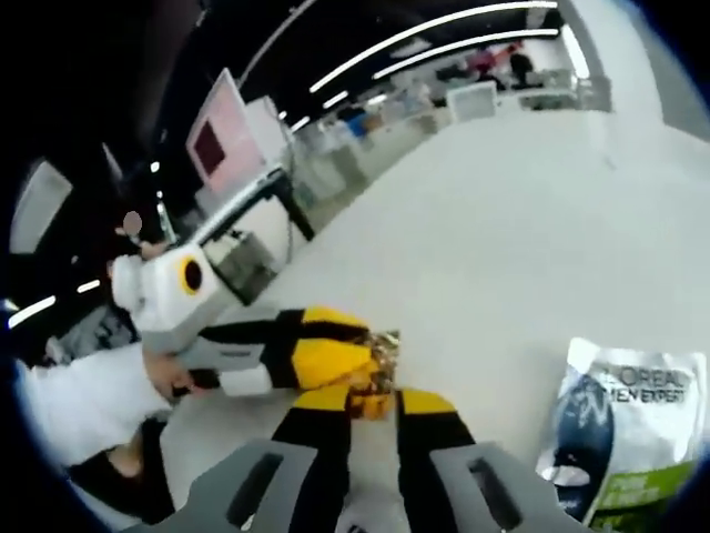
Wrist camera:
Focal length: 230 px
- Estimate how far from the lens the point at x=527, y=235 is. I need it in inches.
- 6.3 in.
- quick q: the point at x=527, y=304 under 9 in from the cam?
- Yes.
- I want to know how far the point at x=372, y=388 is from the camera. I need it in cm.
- 12.4 cm.
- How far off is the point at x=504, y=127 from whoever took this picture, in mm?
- 457 mm.
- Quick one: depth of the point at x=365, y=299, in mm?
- 199 mm.
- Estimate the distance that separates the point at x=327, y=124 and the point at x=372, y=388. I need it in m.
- 3.973 m.
